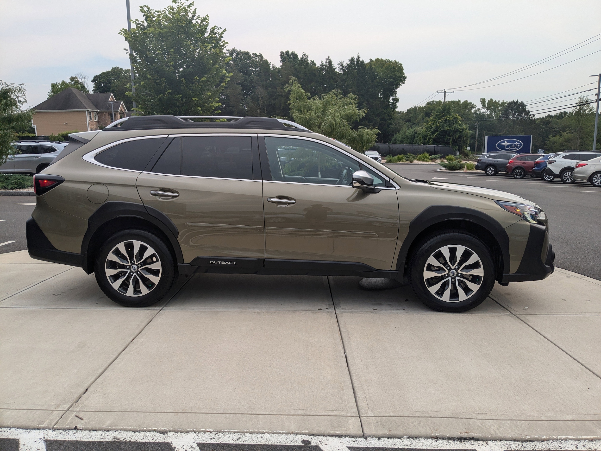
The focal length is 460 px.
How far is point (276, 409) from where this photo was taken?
299cm

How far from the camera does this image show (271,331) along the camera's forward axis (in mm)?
4176

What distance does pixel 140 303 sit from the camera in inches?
186

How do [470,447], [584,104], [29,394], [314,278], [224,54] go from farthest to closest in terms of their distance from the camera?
[584,104]
[224,54]
[314,278]
[29,394]
[470,447]

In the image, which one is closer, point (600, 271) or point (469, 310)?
point (469, 310)

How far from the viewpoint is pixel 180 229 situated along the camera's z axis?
15.1 feet

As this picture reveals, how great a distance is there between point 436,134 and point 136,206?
64.9 m

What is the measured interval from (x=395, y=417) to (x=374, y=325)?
1438 millimetres

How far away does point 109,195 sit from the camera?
461cm

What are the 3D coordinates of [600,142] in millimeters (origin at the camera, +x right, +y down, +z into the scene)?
(46599, -12941, 71688)

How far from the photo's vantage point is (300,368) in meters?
3.52

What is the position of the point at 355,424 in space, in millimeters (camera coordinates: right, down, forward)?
(341, 1227, 2846)

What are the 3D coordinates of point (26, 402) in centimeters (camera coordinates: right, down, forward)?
(-181, 117, 306)

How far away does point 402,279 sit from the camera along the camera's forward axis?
15.4 ft

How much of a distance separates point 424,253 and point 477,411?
1.81 metres

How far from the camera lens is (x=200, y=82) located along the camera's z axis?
1542 cm

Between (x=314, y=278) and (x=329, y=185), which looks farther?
(x=314, y=278)

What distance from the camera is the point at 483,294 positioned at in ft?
15.1

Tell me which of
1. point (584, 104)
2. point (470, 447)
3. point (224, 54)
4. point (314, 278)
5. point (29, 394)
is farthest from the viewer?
point (584, 104)

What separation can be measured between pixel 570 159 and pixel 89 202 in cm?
2454

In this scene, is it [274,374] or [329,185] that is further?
[329,185]

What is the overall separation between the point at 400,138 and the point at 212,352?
76464 mm

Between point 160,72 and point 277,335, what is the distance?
13.1m
